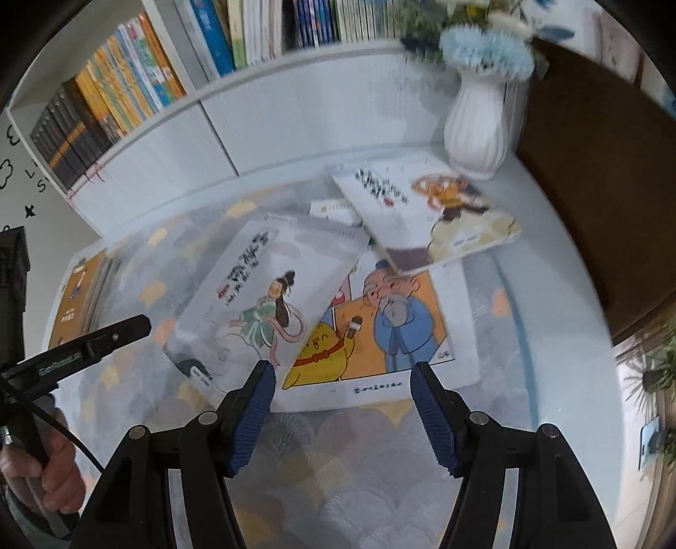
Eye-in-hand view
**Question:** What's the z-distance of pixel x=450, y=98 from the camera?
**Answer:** 286mm.

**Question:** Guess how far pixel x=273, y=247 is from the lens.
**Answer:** 278mm.

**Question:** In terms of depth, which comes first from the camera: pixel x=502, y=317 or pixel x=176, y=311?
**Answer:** Pixel x=502, y=317.

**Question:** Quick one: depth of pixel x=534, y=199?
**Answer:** 270mm.

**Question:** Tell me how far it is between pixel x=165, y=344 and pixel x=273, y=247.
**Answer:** 176mm.

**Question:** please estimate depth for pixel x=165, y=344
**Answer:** 258mm.

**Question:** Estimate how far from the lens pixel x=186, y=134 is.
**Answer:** 322mm.

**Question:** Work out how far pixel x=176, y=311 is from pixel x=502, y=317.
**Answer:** 361mm.

